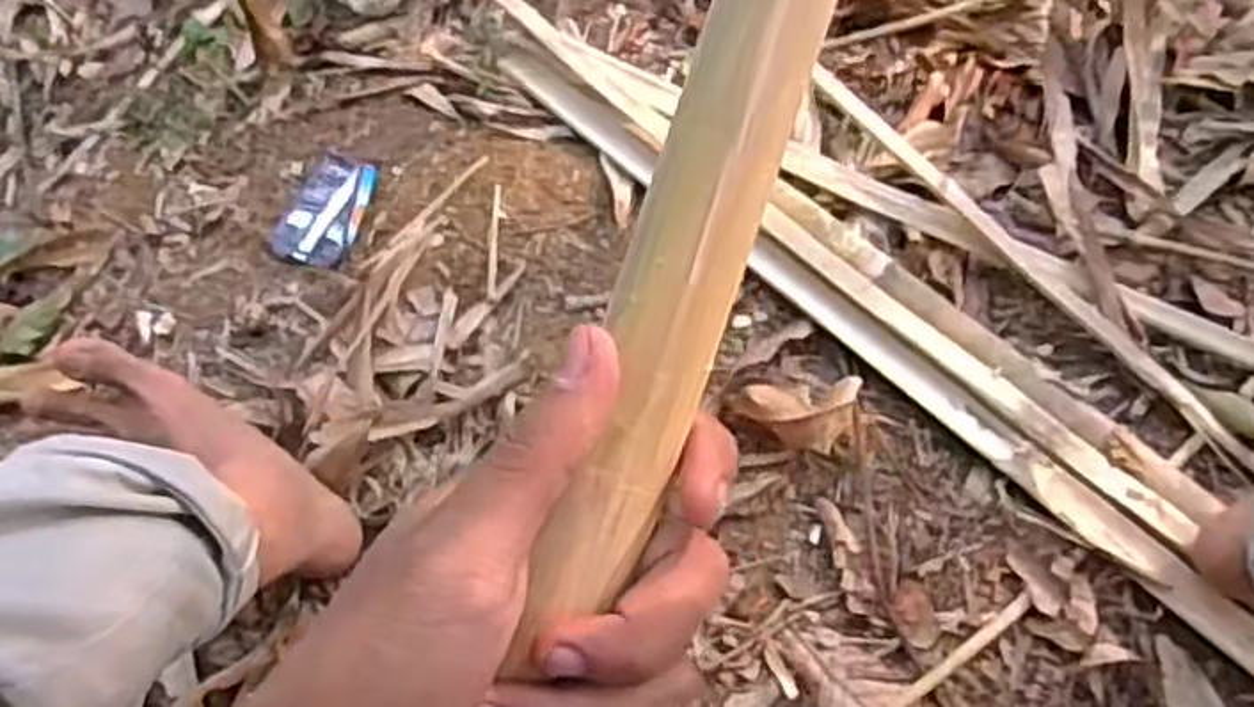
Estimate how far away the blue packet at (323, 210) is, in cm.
84.7
